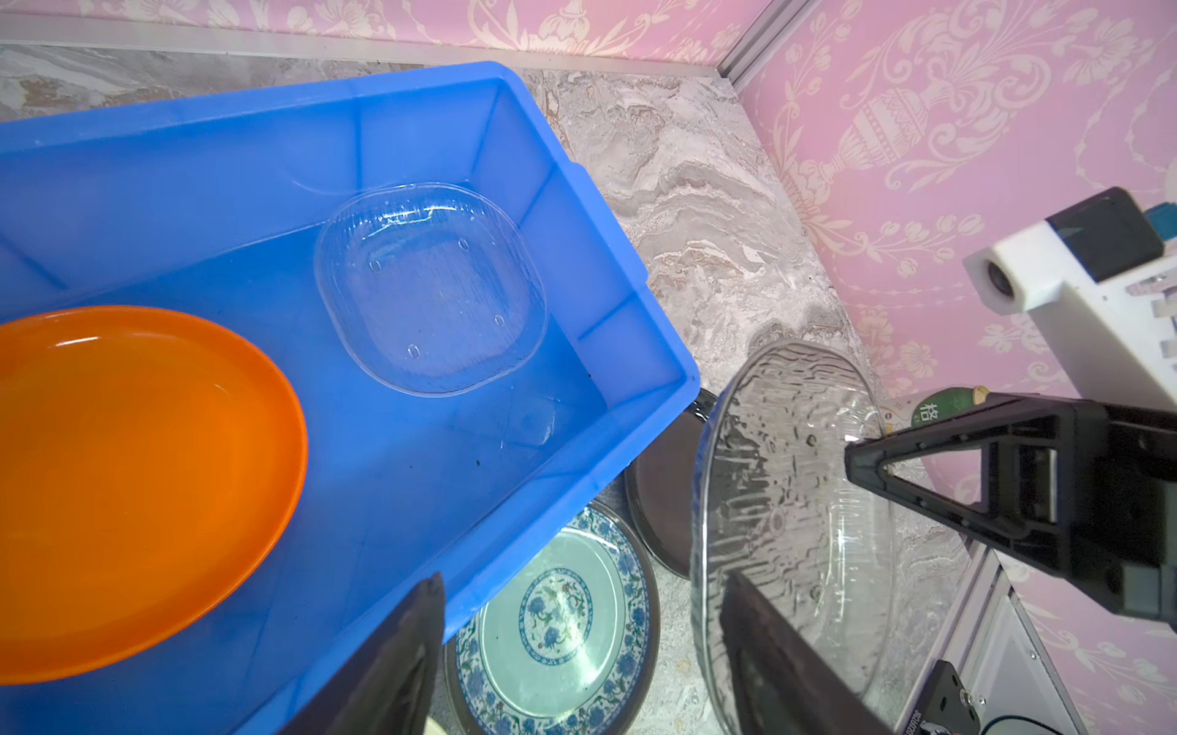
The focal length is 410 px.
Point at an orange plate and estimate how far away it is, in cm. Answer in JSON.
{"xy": [127, 484], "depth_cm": 19.3}
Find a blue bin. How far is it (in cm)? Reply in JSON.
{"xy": [636, 299], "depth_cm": 27.0}
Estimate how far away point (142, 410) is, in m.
0.203
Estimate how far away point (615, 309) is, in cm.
28.7
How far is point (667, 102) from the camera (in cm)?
51.7
